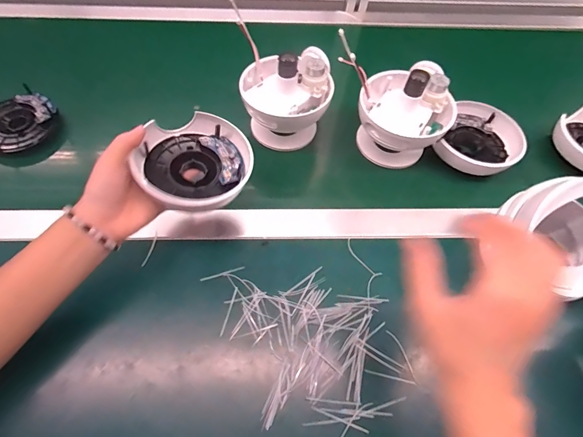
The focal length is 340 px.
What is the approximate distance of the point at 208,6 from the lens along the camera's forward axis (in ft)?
2.384

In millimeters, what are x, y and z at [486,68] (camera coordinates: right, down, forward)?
(356, -275, 654)

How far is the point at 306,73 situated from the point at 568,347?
42.3 centimetres

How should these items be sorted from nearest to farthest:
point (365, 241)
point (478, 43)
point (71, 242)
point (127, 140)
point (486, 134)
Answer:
1. point (71, 242)
2. point (127, 140)
3. point (365, 241)
4. point (486, 134)
5. point (478, 43)

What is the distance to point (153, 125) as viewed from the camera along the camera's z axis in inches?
13.81

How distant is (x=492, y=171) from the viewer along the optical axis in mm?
470

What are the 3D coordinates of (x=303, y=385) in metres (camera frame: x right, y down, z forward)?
(0.011, 0.159, 0.330)

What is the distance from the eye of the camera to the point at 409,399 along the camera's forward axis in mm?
340

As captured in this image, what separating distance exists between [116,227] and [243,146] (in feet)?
0.503

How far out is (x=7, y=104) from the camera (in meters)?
0.458

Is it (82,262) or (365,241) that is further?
(365,241)

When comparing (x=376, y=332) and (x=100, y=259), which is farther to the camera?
(x=376, y=332)

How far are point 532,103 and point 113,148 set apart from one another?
25.12 inches

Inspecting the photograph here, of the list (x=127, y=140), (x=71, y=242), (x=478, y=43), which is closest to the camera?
(x=71, y=242)

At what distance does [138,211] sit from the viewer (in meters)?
0.315

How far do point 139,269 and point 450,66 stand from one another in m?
0.641

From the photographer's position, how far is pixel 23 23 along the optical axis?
578 millimetres

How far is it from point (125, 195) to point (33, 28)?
0.533 m

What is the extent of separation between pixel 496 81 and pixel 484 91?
0.038 m

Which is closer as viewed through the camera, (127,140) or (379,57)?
(127,140)

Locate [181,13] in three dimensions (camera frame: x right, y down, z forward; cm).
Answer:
(-22.9, -42.3, 70.1)

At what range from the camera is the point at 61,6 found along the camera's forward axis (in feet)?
1.968

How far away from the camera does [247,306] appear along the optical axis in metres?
0.361
